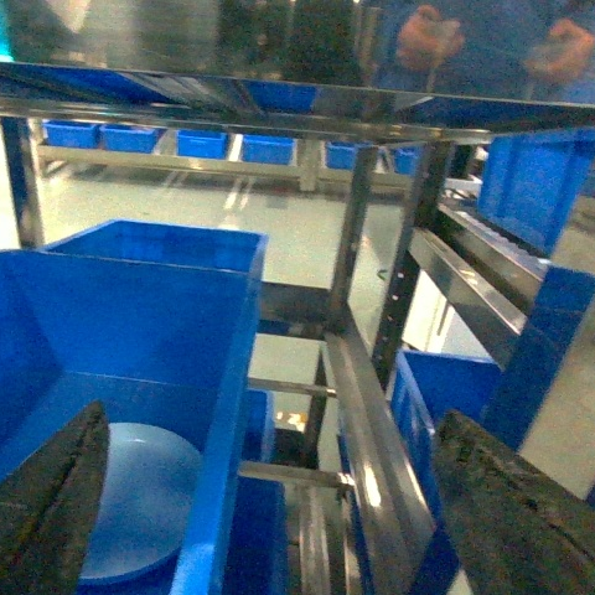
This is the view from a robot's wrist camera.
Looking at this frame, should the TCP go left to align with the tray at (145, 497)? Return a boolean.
true
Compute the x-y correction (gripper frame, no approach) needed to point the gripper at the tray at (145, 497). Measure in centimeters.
8.6 to the left; 31.7 down
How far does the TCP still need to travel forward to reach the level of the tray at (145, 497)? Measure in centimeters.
23.6
